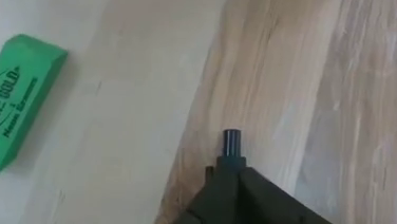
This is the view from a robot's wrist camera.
Prompt: In which lateral direction, left or right, does the green rectangular eraser located at 7,99 sit relative to the gripper?
Response: Left.

Prompt: How far must the fingertips go to be at the thin black pen located at 231,143?
Response: 1.6 centimetres.

Prompt: What is the depth gap between the gripper fingertips and the green rectangular eraser located at 7,99, along the approach direction only?
Response: 1.7 centimetres.

Prompt: Based on the hand-eye camera, up or down to aim at the green rectangular eraser located at 7,99?
Response: Up.

